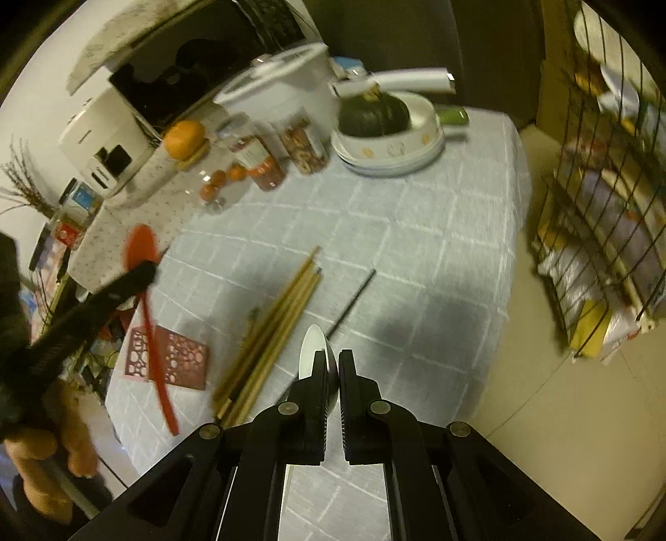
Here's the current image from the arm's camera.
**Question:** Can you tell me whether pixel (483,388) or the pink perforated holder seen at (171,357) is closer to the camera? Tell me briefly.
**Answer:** Pixel (483,388), I think.

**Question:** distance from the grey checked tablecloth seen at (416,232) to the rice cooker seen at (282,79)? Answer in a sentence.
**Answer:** I'd say 0.310 metres.

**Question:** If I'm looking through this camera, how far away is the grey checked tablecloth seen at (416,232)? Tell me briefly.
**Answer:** 0.289 metres or so.

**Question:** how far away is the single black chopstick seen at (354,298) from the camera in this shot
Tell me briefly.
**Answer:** 0.284 metres or so.

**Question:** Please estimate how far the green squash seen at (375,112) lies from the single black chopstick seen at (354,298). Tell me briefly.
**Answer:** Somewhere around 0.239 metres.

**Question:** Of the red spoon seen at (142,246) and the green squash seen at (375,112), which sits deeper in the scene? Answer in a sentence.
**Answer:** It's the green squash.

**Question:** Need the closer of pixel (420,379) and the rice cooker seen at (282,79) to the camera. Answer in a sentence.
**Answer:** Pixel (420,379) is closest.

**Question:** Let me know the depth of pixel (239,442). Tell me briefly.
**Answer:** Roughly 0.066 metres.

